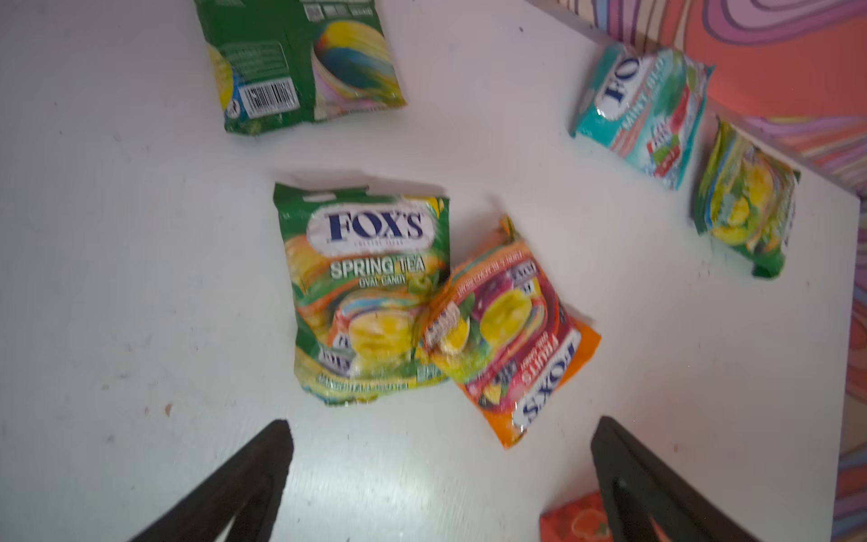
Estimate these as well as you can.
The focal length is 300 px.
- To make the back-edge green pouch at <745, 201> bump the barcode-up pouch at <305, 61> by a sideways shove, should the shove go leftward or rightward, as the camera sees it?
Options: rightward | leftward
- leftward
- From which side should air be blown at the teal pouch at <642, 107> to move it away from the photo's middle, left or right?
Options: left | right
- left
- If you ran a tape measure from the lens to each object, which of the back-edge green pouch at <745, 201> or the Spring Tea pouch at <366, 290> would give the smaller reading?
Options: the back-edge green pouch | the Spring Tea pouch
- the Spring Tea pouch
- If this photo were mirrored top-to-bottom, would the orange fruit pouch at <507, 338> appear on the left or right of the teal pouch at <642, 107>?
Options: left | right
- left
- To grab the back-edge green pouch at <745, 201>, should the gripper move toward the right or left side of the image?
Options: right | left
- right
- To help a person at the camera spot the barcode-up pouch at <305, 61>, should I tell them it's right or left of the orange fruit pouch at <507, 338>?
Options: left | right
- left
